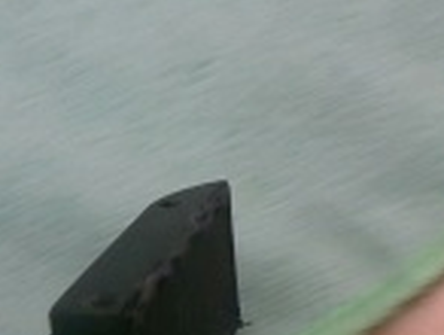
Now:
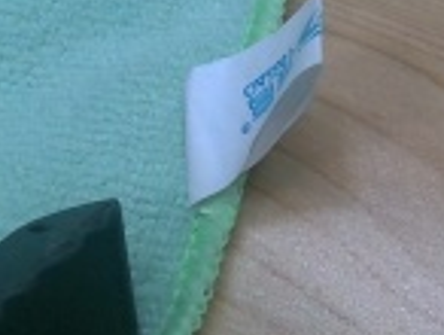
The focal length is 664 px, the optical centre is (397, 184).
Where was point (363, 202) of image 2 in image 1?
out of view
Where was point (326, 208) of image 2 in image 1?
out of view
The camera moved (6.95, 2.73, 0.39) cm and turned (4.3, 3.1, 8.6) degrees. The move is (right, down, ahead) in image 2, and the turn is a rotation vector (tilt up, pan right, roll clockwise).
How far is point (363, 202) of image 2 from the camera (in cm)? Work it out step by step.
In image 1: out of view, so can't triangulate
Estimated depth ~ 10.6 cm
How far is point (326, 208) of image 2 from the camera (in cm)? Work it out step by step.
In image 1: out of view, so can't triangulate
Estimated depth ~ 10.6 cm
